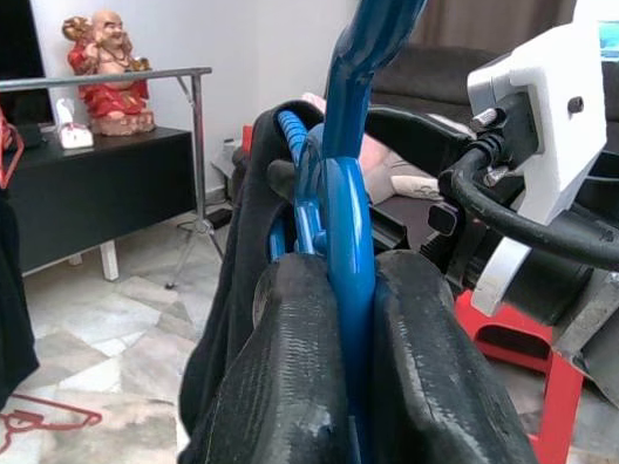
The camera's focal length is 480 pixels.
Question: I want to know how far point (x=346, y=312) is from the camera. [cm]
Answer: I'd estimate 8.0cm.

Question: Determine the distance from point (x=2, y=447) to point (x=553, y=343). [cm]
Answer: My estimate is 119.9cm.

Question: Could you work out the distance between point (x=346, y=312) and point (x=572, y=313) in cm?
Answer: ~15.8cm

Question: Along the viewing direction, how far away is point (x=553, y=343) in cm?
Answer: 20.8cm from the camera.

Question: I'm trying to tell which is farther from the camera, point (x=440, y=161) or point (x=52, y=372).
Answer: It's point (x=52, y=372).

